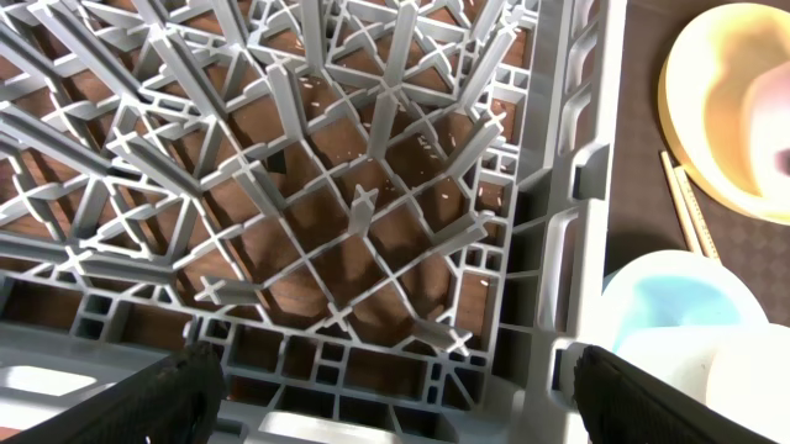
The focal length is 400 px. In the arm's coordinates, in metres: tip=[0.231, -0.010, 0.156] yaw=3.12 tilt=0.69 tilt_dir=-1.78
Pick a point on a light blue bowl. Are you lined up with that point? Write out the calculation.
Light blue bowl: pixel (673, 290)
Spot straight below the gripper: (358, 333)
Offset right in the image ~ 0.190 m
Offset up in the image ~ 0.026 m
Image right, in the arm's axes = (cos(yaw), sin(yaw)) = (cos(3.12), sin(3.12)) = (-1.000, 0.022)
Image up, in the arm's axes = (-sin(yaw), cos(yaw)) = (-0.022, -1.000)
Move = offset right * image right + offset up * image up = 0.190 * (-1.000, 0.022) + 0.026 * (-0.022, -1.000) = (-0.191, -0.022) m
New position = tip + move = (0.231, -0.010) + (-0.191, -0.022) = (0.040, -0.032) m
Distance to move = sqrt((-0.191)**2 + (-0.022)**2) = 0.192 m
Lined up (within 0.02 m)? 0.192 >= 0.02, so no
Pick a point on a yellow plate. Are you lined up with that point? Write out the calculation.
Yellow plate: pixel (731, 47)
Spot straight below the gripper: (358, 333)
Offset right in the image ~ 0.291 m
Offset up in the image ~ 0.221 m
Image right, in the arm's axes = (cos(yaw), sin(yaw)) = (cos(3.12), sin(3.12)) = (-1.000, 0.022)
Image up, in the arm's axes = (-sin(yaw), cos(yaw)) = (-0.022, -1.000)
Move = offset right * image right + offset up * image up = 0.291 * (-1.000, 0.022) + 0.221 * (-0.022, -1.000) = (-0.296, -0.215) m
New position = tip + move = (0.231, -0.010) + (-0.296, -0.215) = (-0.065, -0.225) m
Distance to move = sqrt((-0.296)**2 + (-0.215)**2) = 0.366 m
Lined up (within 0.02 m)? 0.366 >= 0.02, so no
